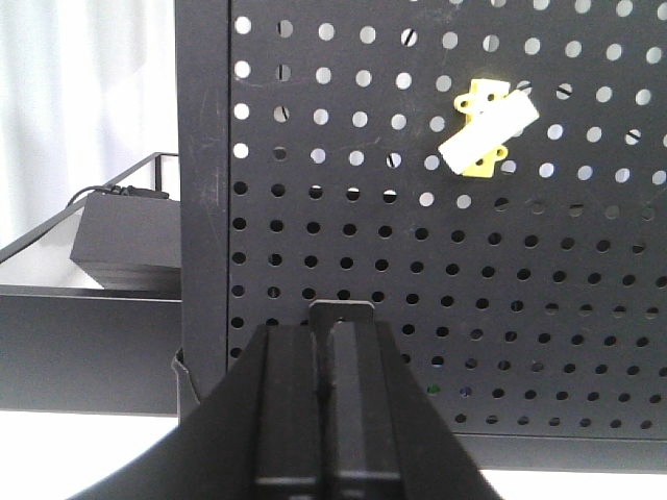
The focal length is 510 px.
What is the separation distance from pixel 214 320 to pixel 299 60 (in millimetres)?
118

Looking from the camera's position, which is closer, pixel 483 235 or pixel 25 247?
pixel 483 235

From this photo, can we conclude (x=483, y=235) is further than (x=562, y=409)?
No

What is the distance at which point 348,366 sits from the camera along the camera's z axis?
0.301ft

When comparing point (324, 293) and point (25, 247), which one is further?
point (25, 247)

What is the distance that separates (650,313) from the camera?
23.8cm

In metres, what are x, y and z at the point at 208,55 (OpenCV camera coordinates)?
(-0.043, -0.065, 0.196)

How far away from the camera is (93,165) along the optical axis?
36.85 inches

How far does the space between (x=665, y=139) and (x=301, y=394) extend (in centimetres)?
19.8

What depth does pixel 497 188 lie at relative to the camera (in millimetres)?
214

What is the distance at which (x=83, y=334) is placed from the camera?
0.266 m

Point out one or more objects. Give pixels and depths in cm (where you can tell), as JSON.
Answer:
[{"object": "cable", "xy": [92, 188]}, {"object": "white bar handle", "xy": [487, 131], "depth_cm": 19.3}, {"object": "black perforated metal panel", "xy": [202, 156], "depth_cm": 20.8}]

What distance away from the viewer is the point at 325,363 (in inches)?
3.84

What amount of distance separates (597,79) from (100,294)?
0.811 ft

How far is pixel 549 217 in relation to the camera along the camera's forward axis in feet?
0.714

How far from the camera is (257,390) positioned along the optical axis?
0.084 m

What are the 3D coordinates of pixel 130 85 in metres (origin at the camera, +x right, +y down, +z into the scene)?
(-0.337, -0.249, 0.908)
